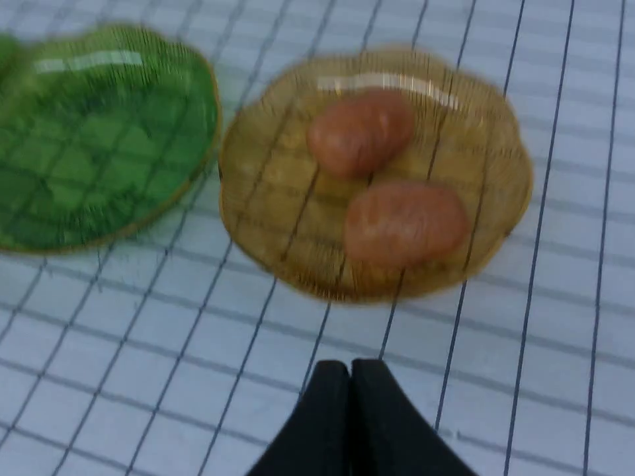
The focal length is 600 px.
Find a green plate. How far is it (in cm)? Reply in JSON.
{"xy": [76, 118], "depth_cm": 59.6}
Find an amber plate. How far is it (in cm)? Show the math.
Position in the image: (282, 200)
Opposite edges: (220, 197), (528, 155)
Apparent span = sqrt((528 - 220)^2 + (197 - 155)^2) = 311 px
Actual span: about 25.3 cm
Distance from the camera = focal length * actual span / apparent span = 600 * 25.3 / 311 = 48.8 cm
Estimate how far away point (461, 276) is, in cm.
44.0
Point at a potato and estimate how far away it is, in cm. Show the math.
Position in the image: (361, 131)
Opposite edges: (316, 160), (408, 102)
Apparent span = sqrt((408 - 316)^2 + (160 - 102)^2) = 109 px
Actual span: about 9.2 cm
Distance from the camera = focal length * actual span / apparent span = 600 * 9.2 / 109 = 50.6 cm
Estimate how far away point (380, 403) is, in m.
0.095
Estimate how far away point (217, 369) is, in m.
0.450
